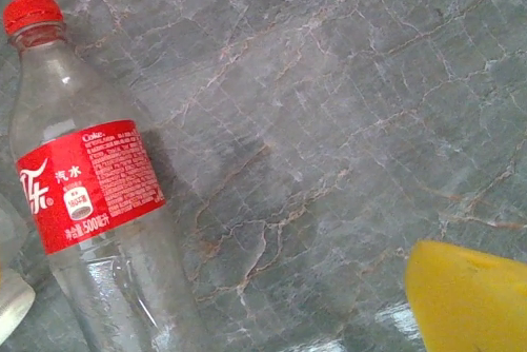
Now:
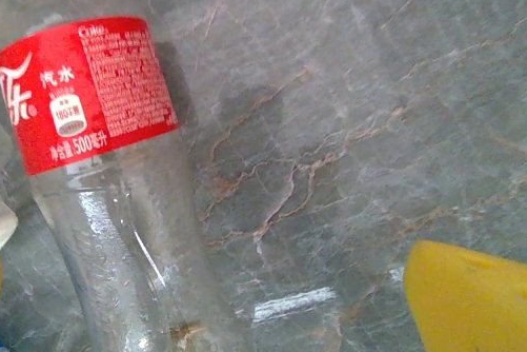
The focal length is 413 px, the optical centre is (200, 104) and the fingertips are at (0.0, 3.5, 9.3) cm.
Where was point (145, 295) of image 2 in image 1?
[148, 348]
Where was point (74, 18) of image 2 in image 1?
[77, 126]
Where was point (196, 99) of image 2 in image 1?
[179, 177]
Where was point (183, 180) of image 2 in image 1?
[173, 247]
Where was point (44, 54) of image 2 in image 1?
[57, 157]
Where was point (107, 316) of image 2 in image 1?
out of view
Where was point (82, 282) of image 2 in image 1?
[95, 340]
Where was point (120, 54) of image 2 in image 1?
[115, 151]
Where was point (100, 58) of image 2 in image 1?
[100, 156]
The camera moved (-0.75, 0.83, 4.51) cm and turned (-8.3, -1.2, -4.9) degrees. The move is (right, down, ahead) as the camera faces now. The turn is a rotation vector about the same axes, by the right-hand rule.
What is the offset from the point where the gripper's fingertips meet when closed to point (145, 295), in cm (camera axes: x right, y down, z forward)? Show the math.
Same point in image 1: (148, 348)
Lens distortion: small
With the camera's turn undone = (148, 348) rotated by (8.3, 1.2, 4.9) degrees = (143, 268)
Parallax in y = 268 - 295 = -27 px
Pixels from centre = 268 - 104 = 164 px
Depth = (focal length × move down - pixels from centre × move ahead) / parallax = (413 × 0.83 - 164 × 4.51) / (-27) = (342.79 - 739.64) / (-27) = -396.85 / (-27) = 14.7 cm
Right of the camera = (x - centre x) × depth / focal length = (145 - 200) × 14.7 / 413 = -2.0 cm
Down from the camera = (y - centre y) × depth / focal length = (295 - 104) × 14.7 / 413 = 6.8 cm
From the fingertips = (right, down, depth) - fingertips = (-2.0, 6.8, 14.7) - (0.0, 3.5, 9.3) = (-2.0, 3.3, 5.4) cm
Would closing now pinch that exact spot? no
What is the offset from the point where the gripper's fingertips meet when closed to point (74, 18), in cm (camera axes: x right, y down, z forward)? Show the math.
Same point in image 1: (77, 126)
Lens distortion: small
With the camera's turn undone = (77, 126) rotated by (8.3, 1.2, 4.9) degrees = (87, 56)
Parallax in y = 56 - 18 = 38 px
Pixels from centre = 56 - 104 = -48 px
Depth = (focal length × move down - pixels from centre × move ahead) / parallax = (413 × 0.83 - (-48) × 4.51) / 38 = (342.79 - (-216.48)) / 38 = 559.27 / 38 = 14.7 cm
Right of the camera = (x - centre x) × depth / focal length = (74 - 200) × 14.7 / 413 = -4.5 cm
Down from the camera = (y - centre y) × depth / focal length = (18 - 104) × 14.7 / 413 = -3.1 cm
From the fingertips = (right, down, depth) - fingertips = (-4.5, -3.1, 14.7) - (0.0, 3.5, 9.3) = (-4.5, -6.6, 5.4) cm
Would closing now pinch that exact spot? no
